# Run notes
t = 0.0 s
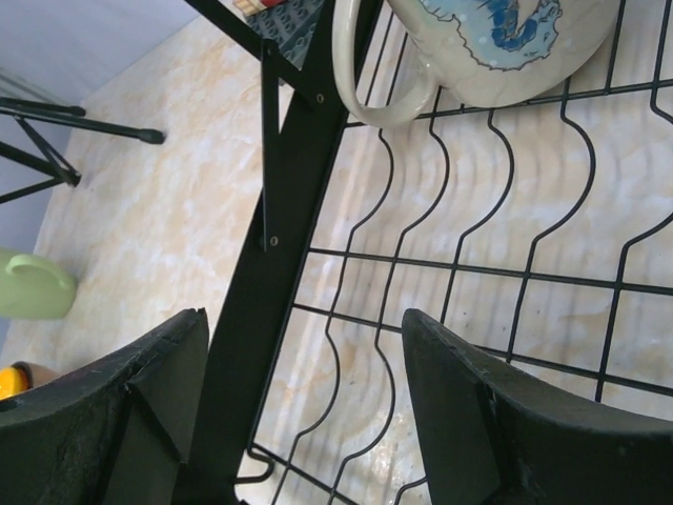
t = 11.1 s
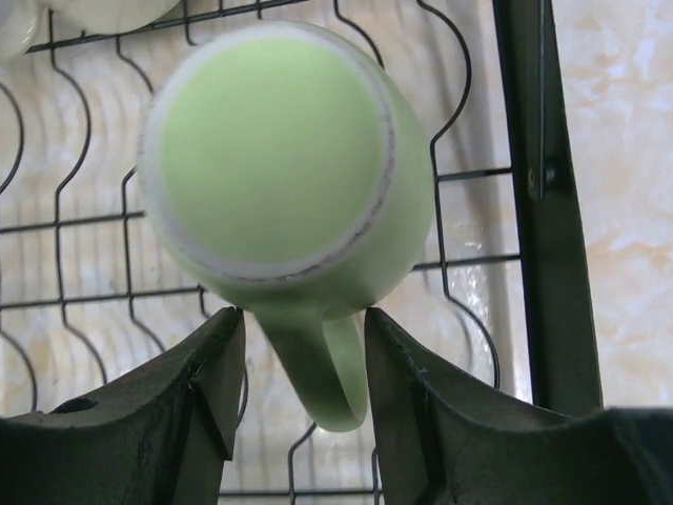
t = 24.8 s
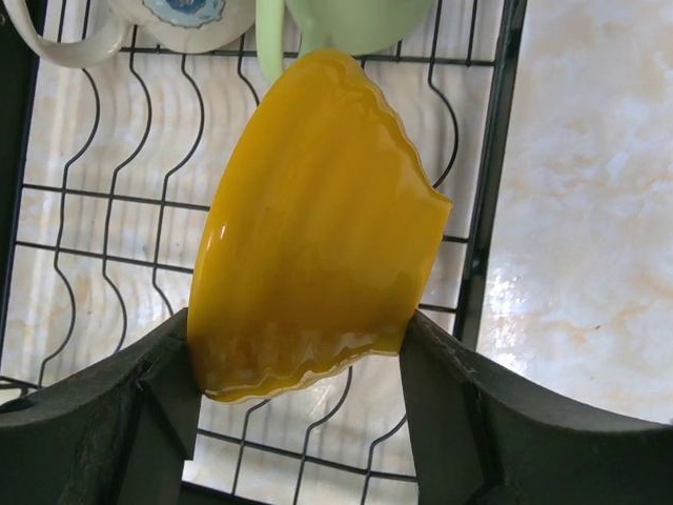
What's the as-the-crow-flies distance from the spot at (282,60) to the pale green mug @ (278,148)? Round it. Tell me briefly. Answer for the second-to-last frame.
Estimated: 2 centimetres.

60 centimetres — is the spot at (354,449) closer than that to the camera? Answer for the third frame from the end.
Yes.

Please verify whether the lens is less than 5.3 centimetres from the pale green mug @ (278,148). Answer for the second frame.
No.

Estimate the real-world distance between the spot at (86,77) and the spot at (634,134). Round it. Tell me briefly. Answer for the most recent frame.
Approximately 33 centimetres.

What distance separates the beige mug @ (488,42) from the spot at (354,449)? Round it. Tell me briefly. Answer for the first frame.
Roughly 22 centimetres.

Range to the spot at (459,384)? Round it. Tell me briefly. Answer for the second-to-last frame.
9 centimetres, roughly.

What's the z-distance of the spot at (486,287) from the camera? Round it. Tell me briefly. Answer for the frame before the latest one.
That's 21 centimetres.

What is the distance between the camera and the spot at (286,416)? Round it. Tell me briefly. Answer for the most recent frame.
I'd say 27 centimetres.

